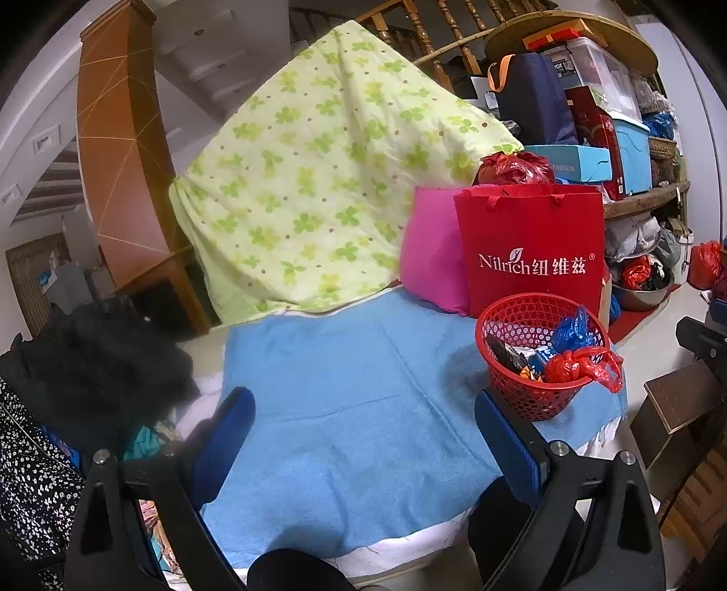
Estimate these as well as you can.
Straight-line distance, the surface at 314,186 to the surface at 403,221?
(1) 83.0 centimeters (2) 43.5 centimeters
(2)
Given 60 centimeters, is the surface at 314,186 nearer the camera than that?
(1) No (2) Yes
(1)
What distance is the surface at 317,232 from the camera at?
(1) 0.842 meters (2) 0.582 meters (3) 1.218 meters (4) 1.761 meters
(3)
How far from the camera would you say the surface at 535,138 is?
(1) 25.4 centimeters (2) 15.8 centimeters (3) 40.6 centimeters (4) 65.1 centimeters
(4)
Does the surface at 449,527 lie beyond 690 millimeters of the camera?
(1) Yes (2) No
(2)
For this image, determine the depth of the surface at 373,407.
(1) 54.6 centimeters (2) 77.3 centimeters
(1)
